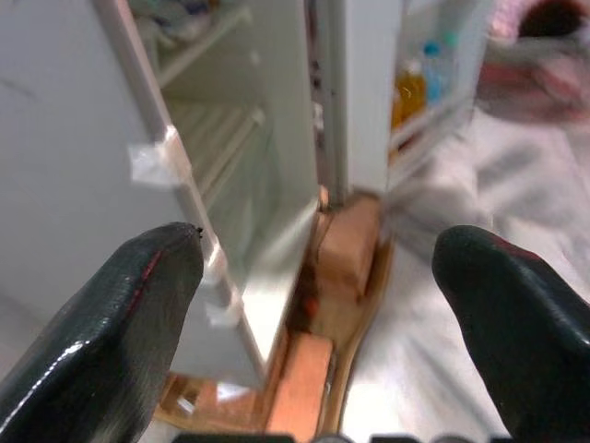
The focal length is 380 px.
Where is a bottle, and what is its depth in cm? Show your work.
Pixel: (410, 83)
Edge pixels: (406, 62), (416, 112)
Size in the image = sqrt((416 - 406)^2 + (112 - 62)^2) = 51 px
Actual size ≈ 10.2 cm
Distance from the camera = focal length * actual size / size in the image = 380 * 10.2 / 51 = 76.0 cm
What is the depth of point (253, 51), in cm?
61.2
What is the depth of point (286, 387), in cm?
72.6
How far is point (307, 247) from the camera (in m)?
0.77
